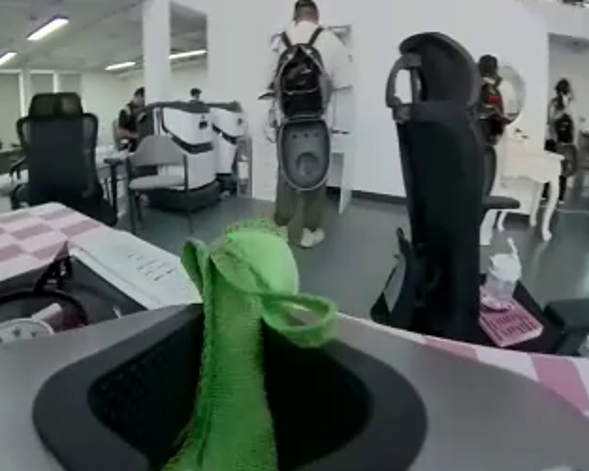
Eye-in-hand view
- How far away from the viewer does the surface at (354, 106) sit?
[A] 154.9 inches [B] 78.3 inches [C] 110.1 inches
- [C] 110.1 inches
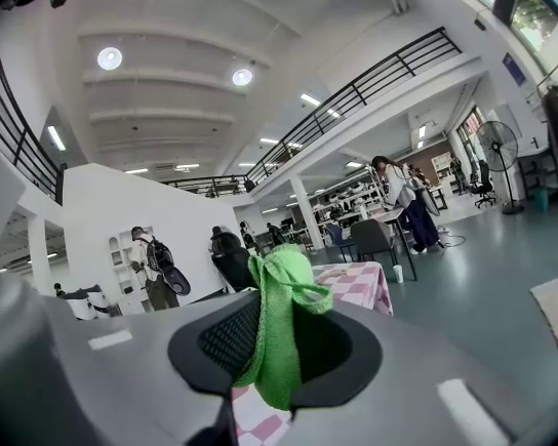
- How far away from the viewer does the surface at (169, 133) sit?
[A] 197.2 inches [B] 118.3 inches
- [A] 197.2 inches
